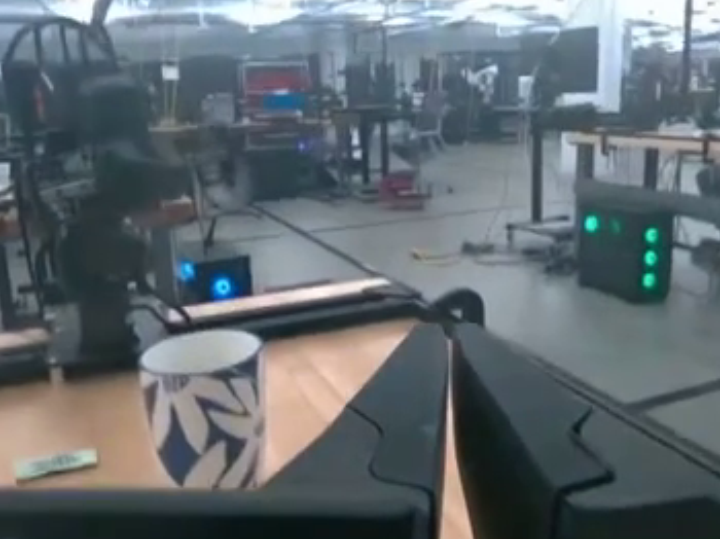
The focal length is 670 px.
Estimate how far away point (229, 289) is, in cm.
302.0
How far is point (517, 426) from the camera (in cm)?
7.1
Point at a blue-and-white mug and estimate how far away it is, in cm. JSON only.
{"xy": [210, 410], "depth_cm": 43.4}
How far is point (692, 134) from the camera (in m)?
3.581
